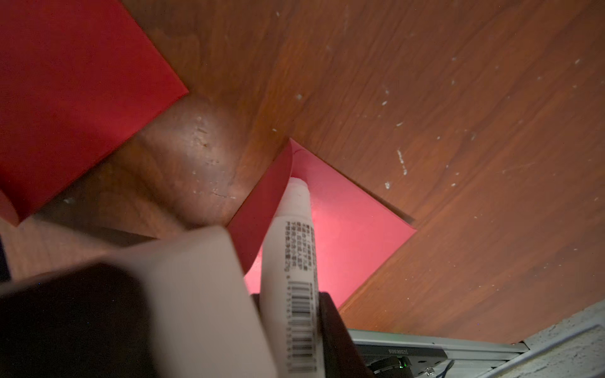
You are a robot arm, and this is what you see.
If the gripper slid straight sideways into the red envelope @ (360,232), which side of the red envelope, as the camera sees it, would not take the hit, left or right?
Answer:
right
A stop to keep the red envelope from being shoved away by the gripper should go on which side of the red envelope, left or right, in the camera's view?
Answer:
right
